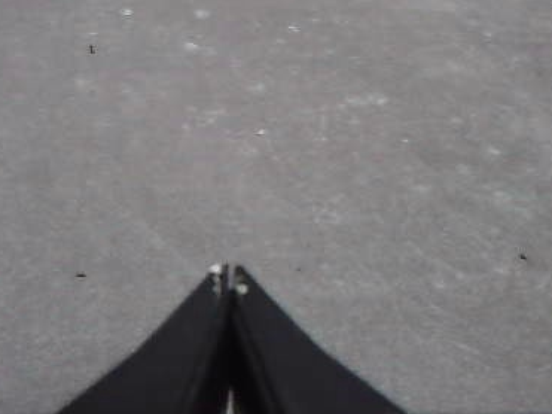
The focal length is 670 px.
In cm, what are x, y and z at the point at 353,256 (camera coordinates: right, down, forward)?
(3.8, 2.5, 34.5)

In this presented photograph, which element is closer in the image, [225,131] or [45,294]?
[45,294]

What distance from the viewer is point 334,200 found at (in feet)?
1.255

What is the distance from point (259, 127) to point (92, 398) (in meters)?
0.363

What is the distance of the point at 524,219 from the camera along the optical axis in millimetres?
392

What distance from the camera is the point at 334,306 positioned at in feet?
1.036

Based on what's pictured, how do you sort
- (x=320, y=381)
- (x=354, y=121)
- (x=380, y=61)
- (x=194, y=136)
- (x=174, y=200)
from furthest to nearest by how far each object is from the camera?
(x=380, y=61) > (x=354, y=121) > (x=194, y=136) > (x=174, y=200) > (x=320, y=381)

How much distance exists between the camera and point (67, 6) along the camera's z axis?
0.567m

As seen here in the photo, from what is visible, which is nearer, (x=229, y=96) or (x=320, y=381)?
(x=320, y=381)

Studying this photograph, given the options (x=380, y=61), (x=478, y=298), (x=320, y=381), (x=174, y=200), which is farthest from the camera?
(x=380, y=61)

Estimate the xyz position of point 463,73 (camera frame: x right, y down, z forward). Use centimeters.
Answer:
(15.1, -10.8, 55.1)

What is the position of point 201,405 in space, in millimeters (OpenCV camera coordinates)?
(-11, 28, 98)

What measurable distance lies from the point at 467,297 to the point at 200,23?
35.2 cm

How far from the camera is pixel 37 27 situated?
52.5 centimetres

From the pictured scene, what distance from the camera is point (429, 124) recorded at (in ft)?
1.550

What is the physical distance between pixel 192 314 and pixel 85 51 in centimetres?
43.4

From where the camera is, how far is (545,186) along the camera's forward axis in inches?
16.68

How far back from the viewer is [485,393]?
0.288 m

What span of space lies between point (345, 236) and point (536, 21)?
1.433 ft

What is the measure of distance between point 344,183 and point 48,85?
0.213m

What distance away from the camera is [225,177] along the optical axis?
38.7cm

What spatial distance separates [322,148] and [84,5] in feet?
0.934

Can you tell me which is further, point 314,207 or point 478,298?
point 314,207
